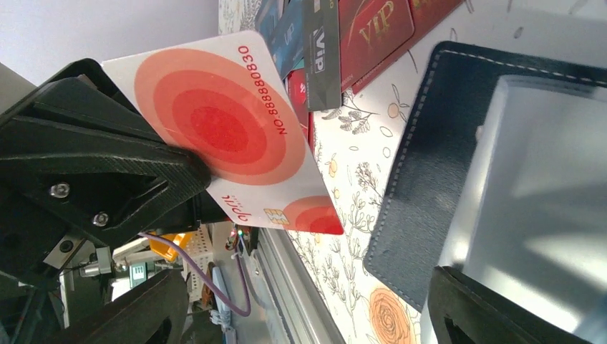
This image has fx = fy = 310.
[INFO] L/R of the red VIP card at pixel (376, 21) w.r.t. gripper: right
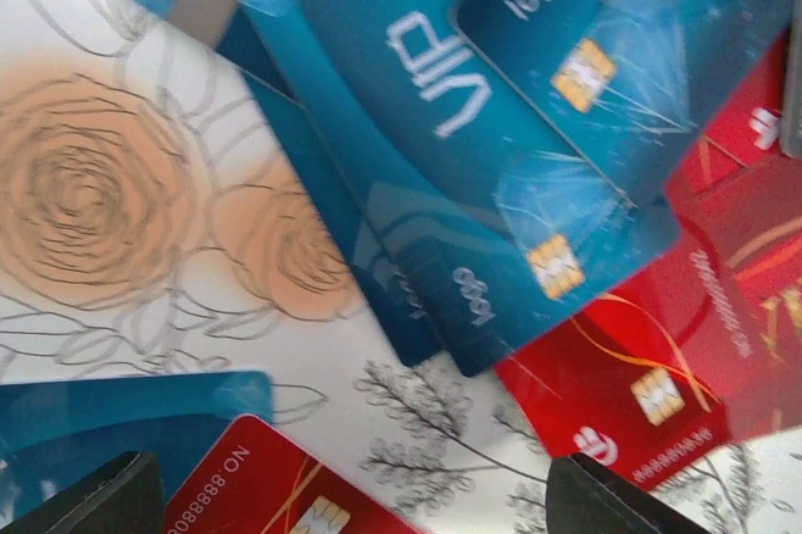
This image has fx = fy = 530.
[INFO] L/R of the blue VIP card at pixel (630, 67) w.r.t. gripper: right
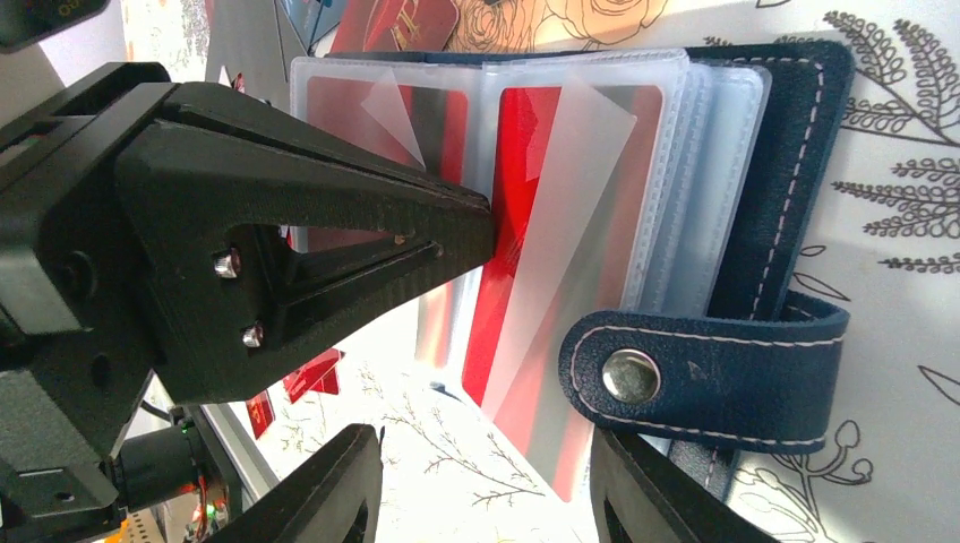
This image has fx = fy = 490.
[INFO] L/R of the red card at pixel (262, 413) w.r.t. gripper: left
